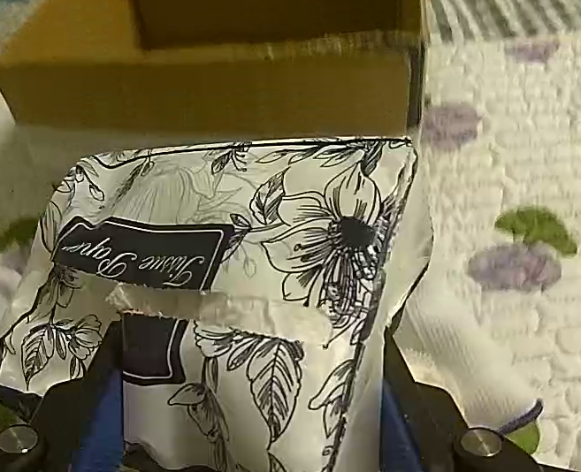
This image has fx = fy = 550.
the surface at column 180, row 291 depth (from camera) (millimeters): 109
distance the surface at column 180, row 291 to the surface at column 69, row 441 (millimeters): 40
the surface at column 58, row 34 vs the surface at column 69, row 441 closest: surface at column 69, row 441
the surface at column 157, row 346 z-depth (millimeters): 104
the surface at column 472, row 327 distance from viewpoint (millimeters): 189
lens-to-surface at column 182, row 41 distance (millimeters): 411
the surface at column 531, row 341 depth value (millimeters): 229
